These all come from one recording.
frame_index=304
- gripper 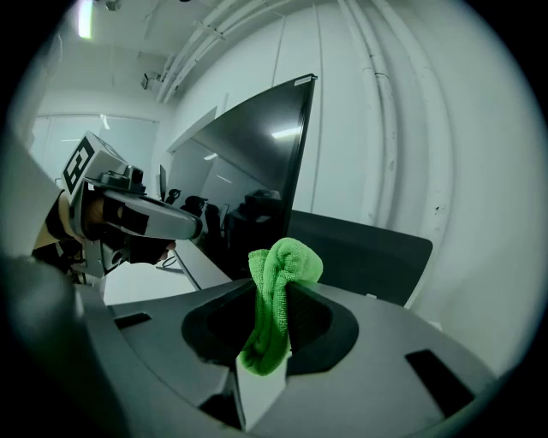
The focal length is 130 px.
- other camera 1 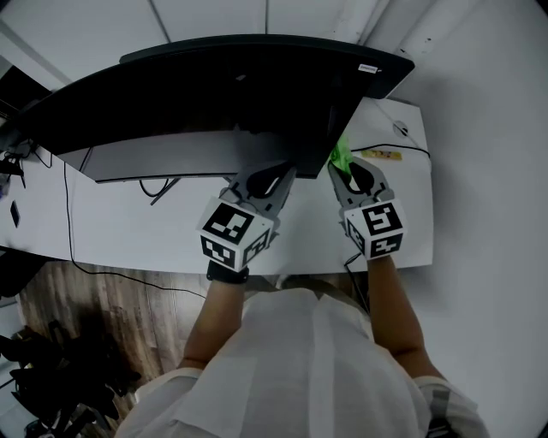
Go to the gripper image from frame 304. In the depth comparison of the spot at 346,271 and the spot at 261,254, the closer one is the spot at 261,254.
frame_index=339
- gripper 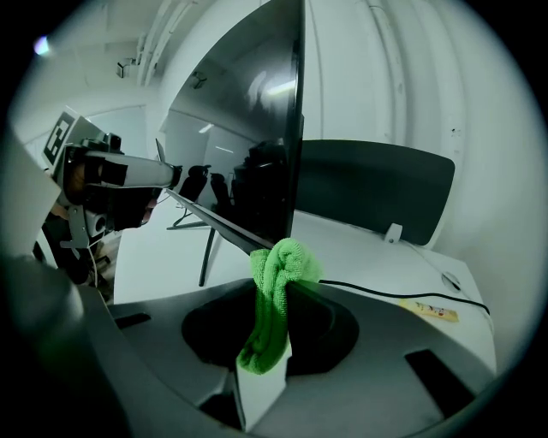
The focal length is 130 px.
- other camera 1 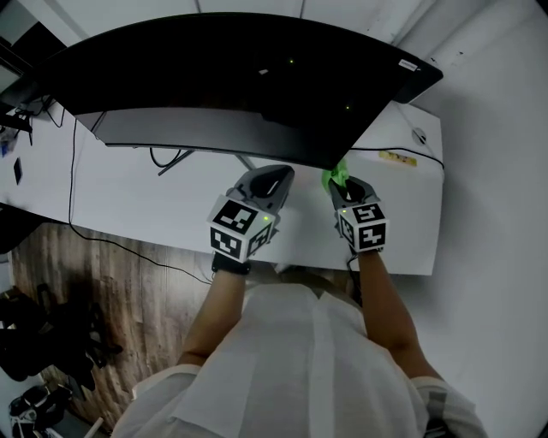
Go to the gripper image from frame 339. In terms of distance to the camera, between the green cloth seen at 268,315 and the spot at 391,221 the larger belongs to the spot at 391,221.
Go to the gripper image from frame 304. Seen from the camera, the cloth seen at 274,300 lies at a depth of 8.7 centimetres.
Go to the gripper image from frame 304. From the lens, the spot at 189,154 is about 30.7 centimetres away.
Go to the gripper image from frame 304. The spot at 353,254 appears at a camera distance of 32.8 centimetres.
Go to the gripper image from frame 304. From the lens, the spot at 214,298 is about 6.0 centimetres away.
